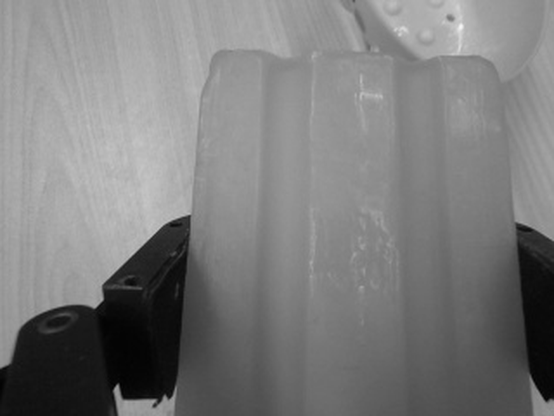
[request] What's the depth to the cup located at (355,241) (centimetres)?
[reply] 7.5cm
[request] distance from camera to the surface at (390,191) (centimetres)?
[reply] 7.7cm
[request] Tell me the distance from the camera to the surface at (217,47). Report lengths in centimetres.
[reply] 19.9cm
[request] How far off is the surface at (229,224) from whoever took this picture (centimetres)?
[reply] 7.8cm
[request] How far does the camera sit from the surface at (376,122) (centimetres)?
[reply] 8.0cm
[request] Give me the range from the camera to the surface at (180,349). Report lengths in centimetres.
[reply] 7.5cm
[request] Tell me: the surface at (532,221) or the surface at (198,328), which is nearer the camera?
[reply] the surface at (198,328)
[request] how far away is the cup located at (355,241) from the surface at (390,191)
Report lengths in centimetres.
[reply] 1.3cm
